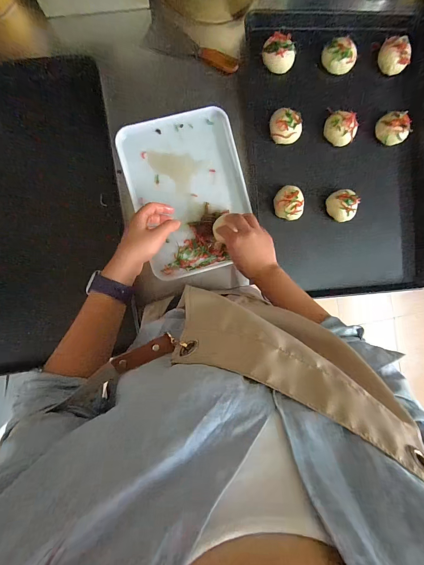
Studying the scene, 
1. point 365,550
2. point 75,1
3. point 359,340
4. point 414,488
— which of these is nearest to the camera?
point 365,550

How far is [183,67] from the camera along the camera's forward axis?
2.112 feet

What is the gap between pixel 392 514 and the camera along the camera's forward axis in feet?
0.531

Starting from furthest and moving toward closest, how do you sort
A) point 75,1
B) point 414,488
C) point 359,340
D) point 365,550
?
point 75,1 > point 359,340 > point 414,488 > point 365,550

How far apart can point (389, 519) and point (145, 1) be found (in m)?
0.840

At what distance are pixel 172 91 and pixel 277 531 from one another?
801 millimetres

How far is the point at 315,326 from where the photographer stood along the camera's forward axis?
325 millimetres

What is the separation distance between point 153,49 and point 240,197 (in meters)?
0.379

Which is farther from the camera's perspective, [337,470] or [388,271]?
[388,271]

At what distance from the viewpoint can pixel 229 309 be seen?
293mm

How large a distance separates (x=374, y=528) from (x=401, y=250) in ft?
2.098

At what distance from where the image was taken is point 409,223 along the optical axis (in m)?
0.642

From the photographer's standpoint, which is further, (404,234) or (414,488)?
(404,234)

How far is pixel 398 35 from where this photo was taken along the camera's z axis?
598 mm

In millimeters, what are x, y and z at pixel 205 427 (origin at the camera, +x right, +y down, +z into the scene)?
(-4, 96, 186)

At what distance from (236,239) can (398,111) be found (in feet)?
1.563

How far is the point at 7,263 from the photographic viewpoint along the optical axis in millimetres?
657

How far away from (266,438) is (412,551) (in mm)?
89

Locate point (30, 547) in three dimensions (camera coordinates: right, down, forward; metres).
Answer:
(-0.087, 0.127, 0.135)

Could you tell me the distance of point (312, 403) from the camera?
20.7 cm

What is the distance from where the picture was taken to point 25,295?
0.688 meters

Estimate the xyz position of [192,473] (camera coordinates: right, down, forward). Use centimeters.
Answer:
(-1.1, 11.2, 16.5)
